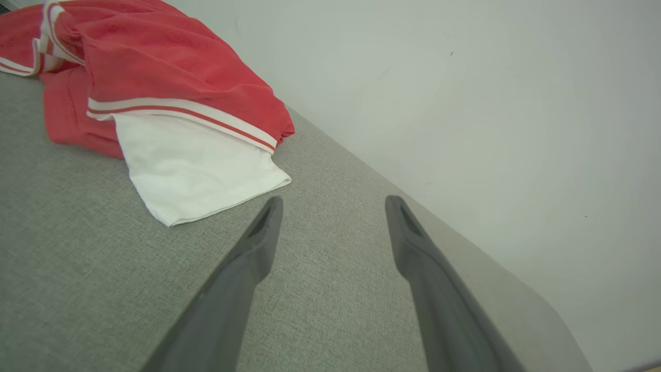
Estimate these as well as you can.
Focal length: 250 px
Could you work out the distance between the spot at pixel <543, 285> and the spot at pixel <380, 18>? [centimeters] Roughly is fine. That's roughly 92 cm.
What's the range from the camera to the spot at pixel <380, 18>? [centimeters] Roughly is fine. 50 cm, roughly.
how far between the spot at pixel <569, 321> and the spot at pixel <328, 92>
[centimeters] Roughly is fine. Somewhere around 111 cm.
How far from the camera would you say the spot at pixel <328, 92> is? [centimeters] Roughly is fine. Roughly 59 cm from the viewpoint.
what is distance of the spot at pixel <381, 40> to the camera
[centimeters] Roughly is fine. I'd say 52 cm.
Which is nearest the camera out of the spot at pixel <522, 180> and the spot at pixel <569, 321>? I'd say the spot at pixel <522, 180>.
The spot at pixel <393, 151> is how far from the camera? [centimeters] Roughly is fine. The camera is 64 cm from the spot at pixel <393, 151>.
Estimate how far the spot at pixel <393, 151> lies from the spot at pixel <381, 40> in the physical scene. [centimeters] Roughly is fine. Straight line: 25 cm.
